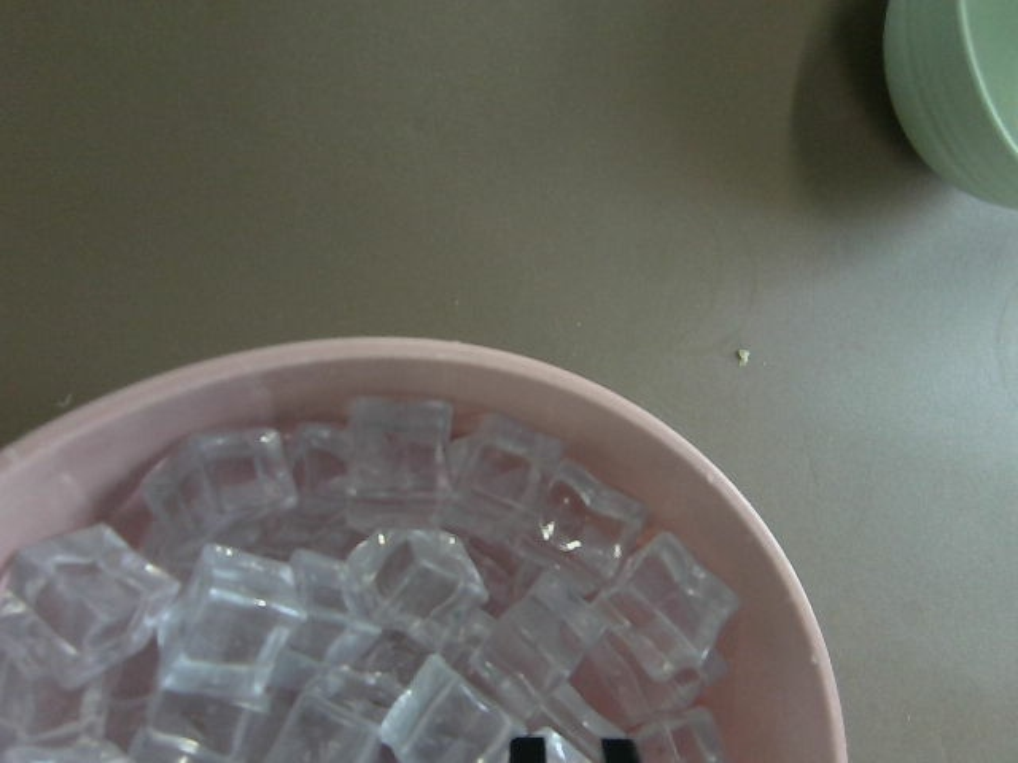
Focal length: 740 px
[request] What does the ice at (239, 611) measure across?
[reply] Roughly 2 cm
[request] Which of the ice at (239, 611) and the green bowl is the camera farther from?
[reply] The green bowl
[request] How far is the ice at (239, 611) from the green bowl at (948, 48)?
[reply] Roughly 27 cm
